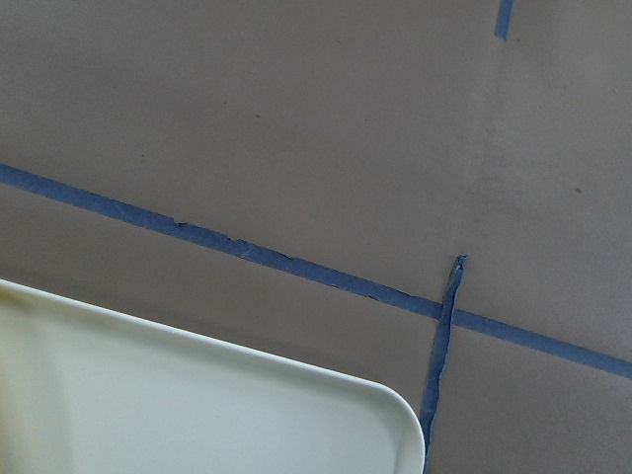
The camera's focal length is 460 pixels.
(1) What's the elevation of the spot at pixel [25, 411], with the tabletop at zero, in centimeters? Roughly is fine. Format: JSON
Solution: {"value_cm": 0}
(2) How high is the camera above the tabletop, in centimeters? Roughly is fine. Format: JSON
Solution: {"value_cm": 26}
